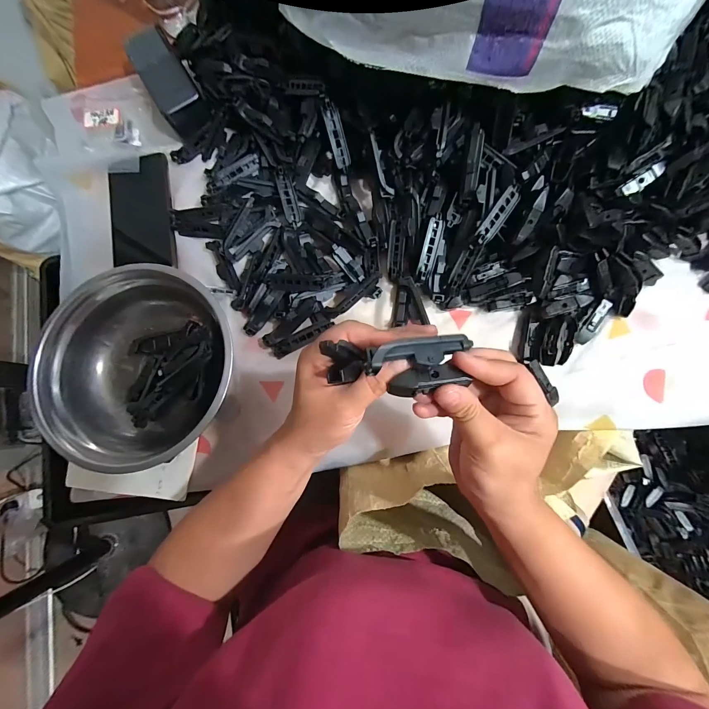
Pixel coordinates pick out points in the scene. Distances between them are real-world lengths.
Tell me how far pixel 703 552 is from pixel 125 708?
3.335 ft

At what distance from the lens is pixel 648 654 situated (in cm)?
22.3

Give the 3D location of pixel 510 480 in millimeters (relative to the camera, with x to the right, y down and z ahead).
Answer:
(97, 79, 200)

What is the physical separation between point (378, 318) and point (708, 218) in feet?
1.153

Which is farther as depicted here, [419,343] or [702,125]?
[702,125]

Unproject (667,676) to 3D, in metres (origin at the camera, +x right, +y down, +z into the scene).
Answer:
(0.212, 0.218, 0.217)

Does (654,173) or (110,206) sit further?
(110,206)

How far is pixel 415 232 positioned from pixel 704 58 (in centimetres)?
37.9

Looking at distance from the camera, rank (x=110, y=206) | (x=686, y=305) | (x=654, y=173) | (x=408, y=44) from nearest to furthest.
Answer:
(x=408, y=44) → (x=654, y=173) → (x=686, y=305) → (x=110, y=206)

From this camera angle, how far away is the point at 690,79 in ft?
1.065

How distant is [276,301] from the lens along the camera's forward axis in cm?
37.8

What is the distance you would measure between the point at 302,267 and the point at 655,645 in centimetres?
43.7

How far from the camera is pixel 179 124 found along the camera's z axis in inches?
15.59

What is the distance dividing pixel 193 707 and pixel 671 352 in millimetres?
503

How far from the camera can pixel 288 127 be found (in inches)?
14.64

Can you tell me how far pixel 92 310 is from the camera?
0.353 m

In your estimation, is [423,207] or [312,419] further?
[423,207]

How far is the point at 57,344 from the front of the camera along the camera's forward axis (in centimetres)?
33.9

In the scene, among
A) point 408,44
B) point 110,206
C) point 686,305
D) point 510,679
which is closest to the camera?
point 510,679

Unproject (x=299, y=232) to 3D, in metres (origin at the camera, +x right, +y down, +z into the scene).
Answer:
(-0.067, -0.147, 0.389)

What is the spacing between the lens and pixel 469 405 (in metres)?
0.203

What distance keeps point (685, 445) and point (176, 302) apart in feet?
3.257

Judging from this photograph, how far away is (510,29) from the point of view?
0.815ft
